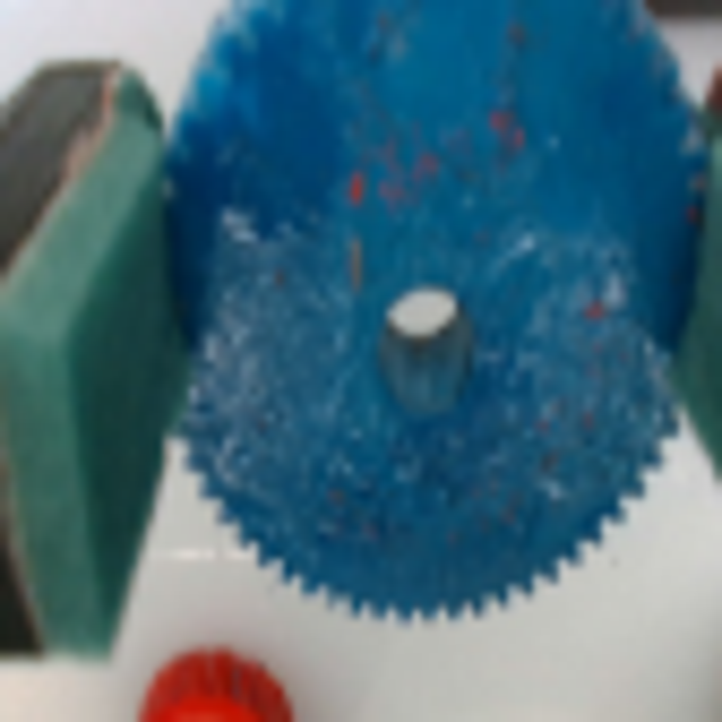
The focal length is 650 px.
- Distance from camera to pixel 167,537: does it exceed 0.1 metres?
- Yes.
